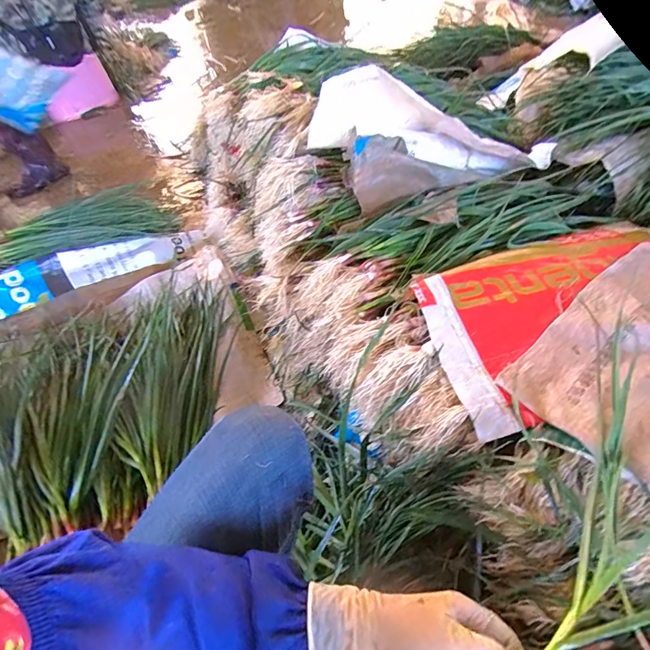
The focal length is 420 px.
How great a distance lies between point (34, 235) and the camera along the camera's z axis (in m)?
1.077

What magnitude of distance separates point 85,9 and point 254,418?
199.6 centimetres

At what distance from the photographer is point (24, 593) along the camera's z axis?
0.271 meters

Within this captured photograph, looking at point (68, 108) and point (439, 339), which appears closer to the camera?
point (439, 339)

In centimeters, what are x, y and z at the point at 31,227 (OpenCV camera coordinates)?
(-76.3, -25.3, 108.1)

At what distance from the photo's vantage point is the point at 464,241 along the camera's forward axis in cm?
73.5

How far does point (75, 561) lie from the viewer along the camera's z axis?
0.302m

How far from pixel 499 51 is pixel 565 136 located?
28.87 inches

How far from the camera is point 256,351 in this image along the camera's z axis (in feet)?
3.286

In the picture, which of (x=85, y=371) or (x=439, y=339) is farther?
(x=85, y=371)

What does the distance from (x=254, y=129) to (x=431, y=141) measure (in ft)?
1.484

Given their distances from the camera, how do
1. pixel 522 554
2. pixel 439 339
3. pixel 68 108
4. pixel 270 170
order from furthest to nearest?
pixel 68 108 > pixel 270 170 > pixel 439 339 > pixel 522 554

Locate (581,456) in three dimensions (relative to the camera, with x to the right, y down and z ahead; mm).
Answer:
(293, 150, 474)

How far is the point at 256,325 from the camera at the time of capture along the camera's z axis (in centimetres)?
101.3

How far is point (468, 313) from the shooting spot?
2.067 feet

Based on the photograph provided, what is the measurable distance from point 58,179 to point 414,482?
1.647 metres

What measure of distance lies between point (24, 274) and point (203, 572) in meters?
1.007

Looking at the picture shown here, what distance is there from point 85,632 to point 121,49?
245.1 cm

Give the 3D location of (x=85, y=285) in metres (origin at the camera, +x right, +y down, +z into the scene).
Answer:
(-0.641, -0.105, 1.112)

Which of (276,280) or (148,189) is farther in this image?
(148,189)

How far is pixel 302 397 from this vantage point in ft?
2.846

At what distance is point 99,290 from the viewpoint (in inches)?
44.16

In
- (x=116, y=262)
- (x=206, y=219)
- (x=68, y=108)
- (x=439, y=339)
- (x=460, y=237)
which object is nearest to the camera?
(x=439, y=339)
